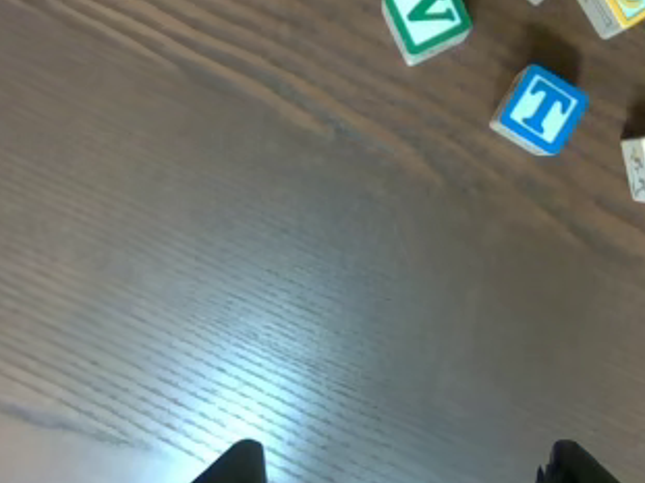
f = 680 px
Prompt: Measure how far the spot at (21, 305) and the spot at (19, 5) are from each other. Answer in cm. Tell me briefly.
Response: roughly 14.4 centimetres

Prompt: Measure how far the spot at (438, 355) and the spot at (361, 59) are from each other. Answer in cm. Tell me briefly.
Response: roughly 14.9 centimetres

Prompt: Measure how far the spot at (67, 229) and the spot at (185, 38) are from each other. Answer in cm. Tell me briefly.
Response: roughly 10.9 centimetres

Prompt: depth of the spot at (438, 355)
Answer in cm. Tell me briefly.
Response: Estimated at 33.4 centimetres.

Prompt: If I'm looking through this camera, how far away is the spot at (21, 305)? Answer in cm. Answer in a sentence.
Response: The camera is 35.0 centimetres from the spot at (21, 305).

